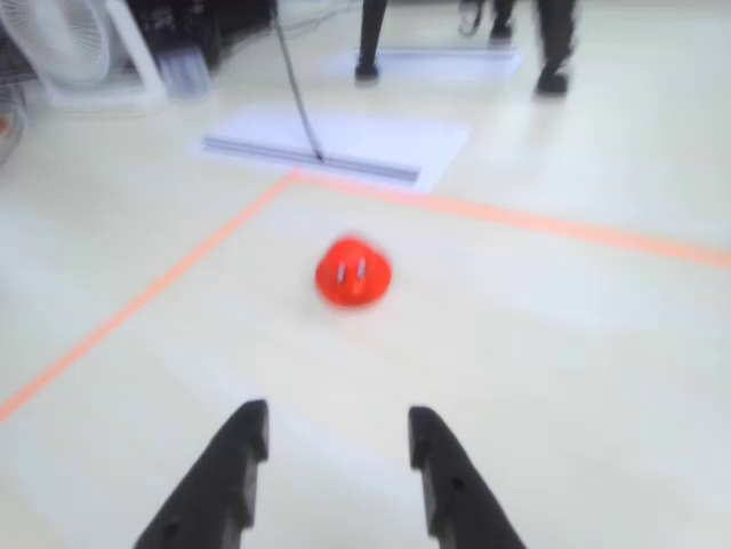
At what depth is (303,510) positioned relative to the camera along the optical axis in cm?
21.4

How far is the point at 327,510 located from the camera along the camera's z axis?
0.695 ft

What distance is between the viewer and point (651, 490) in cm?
18.7

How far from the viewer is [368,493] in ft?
0.703

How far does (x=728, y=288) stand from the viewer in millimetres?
265

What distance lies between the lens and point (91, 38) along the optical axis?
65.9cm
